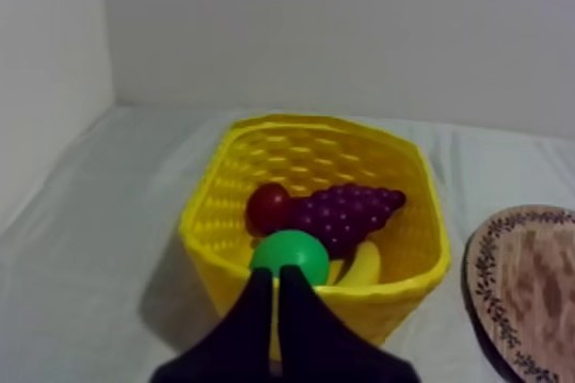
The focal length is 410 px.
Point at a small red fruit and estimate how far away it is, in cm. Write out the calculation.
Pixel: (268, 207)
Edge pixels: (245, 209), (288, 209)
Span in the image = 288 − 245 = 43 px
True span ≈ 4.3 cm
Depth = focal length × true span / span in the image = 410 × 4.3 / 43 = 41.0 cm
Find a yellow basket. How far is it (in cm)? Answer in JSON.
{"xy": [227, 163], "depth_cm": 37.1}
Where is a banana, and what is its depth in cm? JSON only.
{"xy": [365, 269], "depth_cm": 34.8}
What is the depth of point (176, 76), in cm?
65.4
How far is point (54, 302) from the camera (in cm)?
33.5
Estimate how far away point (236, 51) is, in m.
0.622
